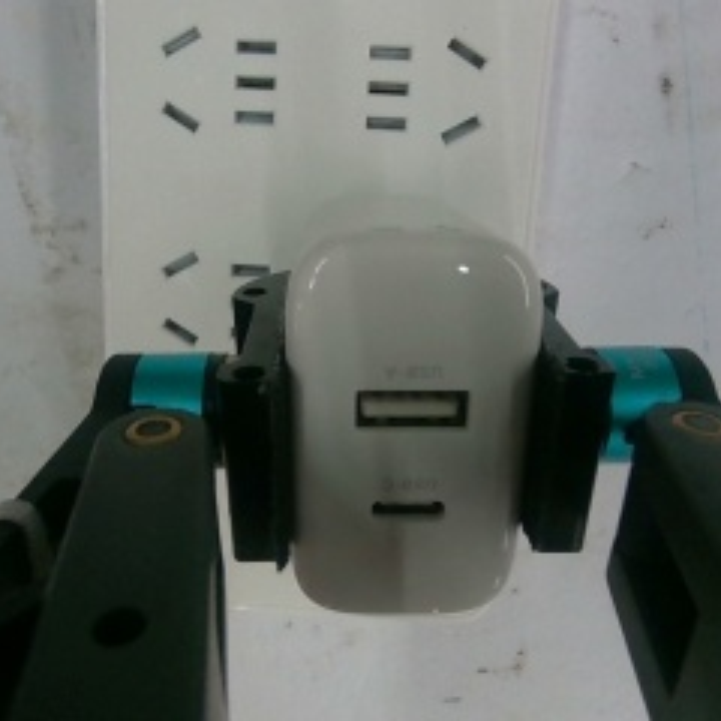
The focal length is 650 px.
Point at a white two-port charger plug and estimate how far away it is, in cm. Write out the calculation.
Location: (413, 292)
Edges: (295, 413), (527, 413)
Size in pixels = 527 - 295 = 232 px
Physical size ≈ 3.3 cm
Distance = focal length × physical size / size in pixels = 650 × 3.3 / 232 = 9.2 cm
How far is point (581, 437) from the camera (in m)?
0.087
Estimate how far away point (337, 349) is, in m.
0.089
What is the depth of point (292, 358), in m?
0.091
